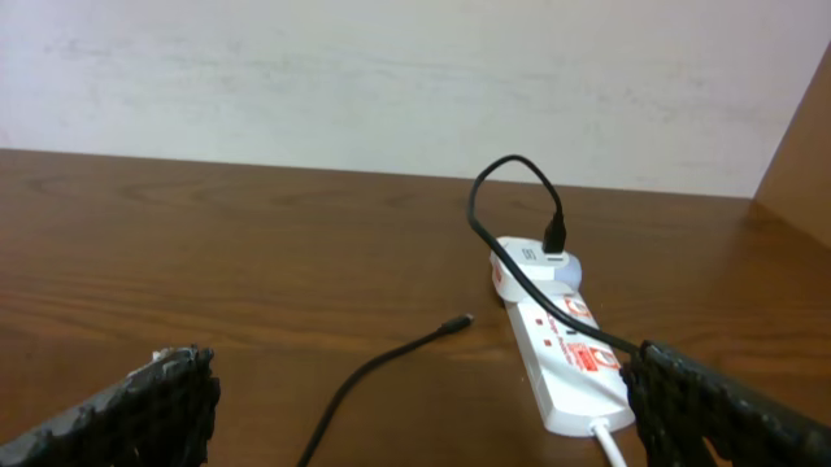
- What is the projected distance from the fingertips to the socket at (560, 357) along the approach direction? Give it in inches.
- Along where the gripper points, the separation between its tips and the socket at (560, 357) is 6.4 inches.
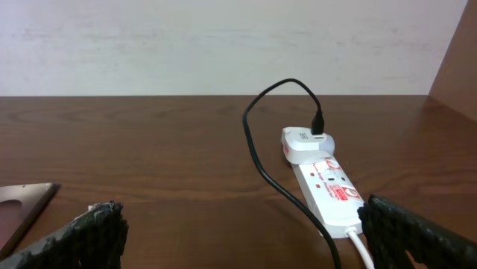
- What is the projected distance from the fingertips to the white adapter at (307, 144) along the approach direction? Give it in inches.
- Along where the gripper points, the separation between its tips and the white adapter at (307, 144) is 9.3 inches.
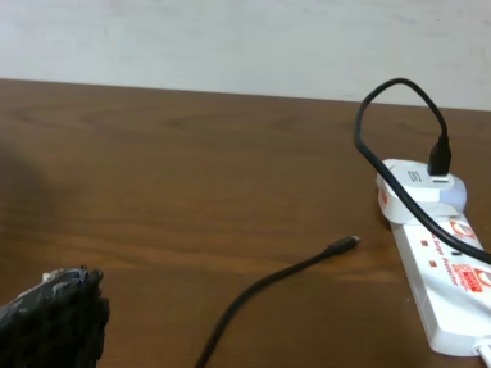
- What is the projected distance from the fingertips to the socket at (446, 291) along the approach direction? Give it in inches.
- Along where the gripper points, the separation between its tips and the socket at (446, 291) is 5.9 inches.
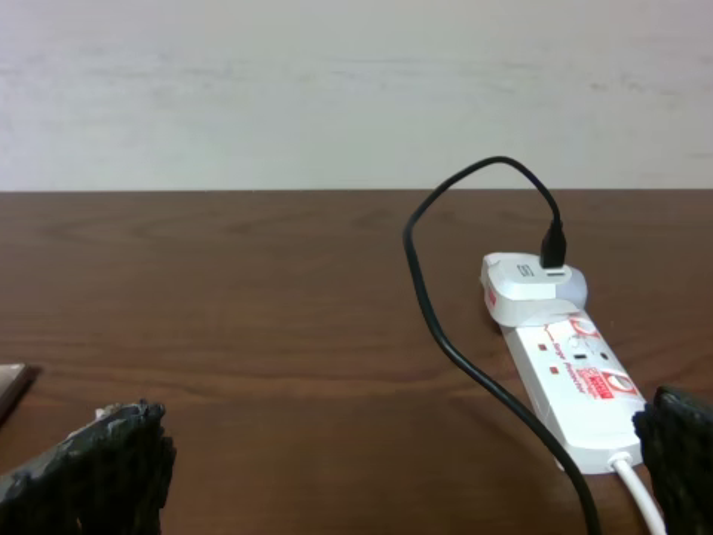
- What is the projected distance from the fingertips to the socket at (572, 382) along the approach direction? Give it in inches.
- Along where the gripper points, the separation between its tips and the socket at (572, 382) is 6.8 inches.
